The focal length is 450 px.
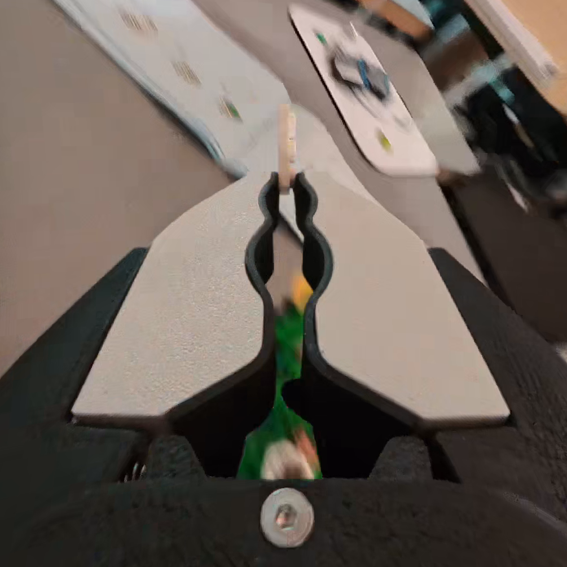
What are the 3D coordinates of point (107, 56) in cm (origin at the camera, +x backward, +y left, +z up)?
(-27.4, 11.4, 14.9)

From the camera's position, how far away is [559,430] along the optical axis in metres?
0.07

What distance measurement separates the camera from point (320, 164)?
367 millimetres

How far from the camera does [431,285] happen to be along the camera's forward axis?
0.09 m

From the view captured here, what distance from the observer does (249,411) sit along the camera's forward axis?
7.7 centimetres

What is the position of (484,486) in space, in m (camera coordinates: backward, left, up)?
(-0.061, -0.025, -0.024)

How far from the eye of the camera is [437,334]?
7.9 centimetres

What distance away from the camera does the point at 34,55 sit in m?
0.24

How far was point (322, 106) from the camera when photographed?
43.0 cm

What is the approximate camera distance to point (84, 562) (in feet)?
0.17

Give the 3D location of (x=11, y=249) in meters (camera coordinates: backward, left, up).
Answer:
(-0.199, 0.117, 0.017)

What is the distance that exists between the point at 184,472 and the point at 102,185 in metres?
0.21

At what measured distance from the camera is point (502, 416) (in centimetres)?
6.8
